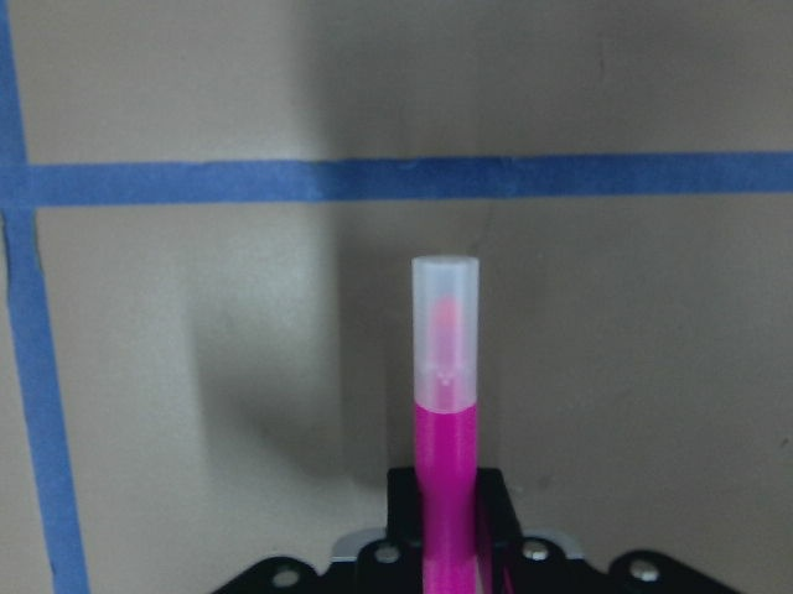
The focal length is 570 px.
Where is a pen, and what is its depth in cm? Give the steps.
Pixel: (444, 279)
Edges: (415, 425), (475, 425)
Size in pixels = 475 − 415 = 60 px
Physical size ≈ 1.5 cm
Depth = focal length × physical size ÷ size in pixels = 570 × 1.5 ÷ 60 = 14.2 cm
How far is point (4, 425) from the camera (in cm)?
14.9
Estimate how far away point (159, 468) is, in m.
0.153
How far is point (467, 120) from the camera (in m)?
0.139
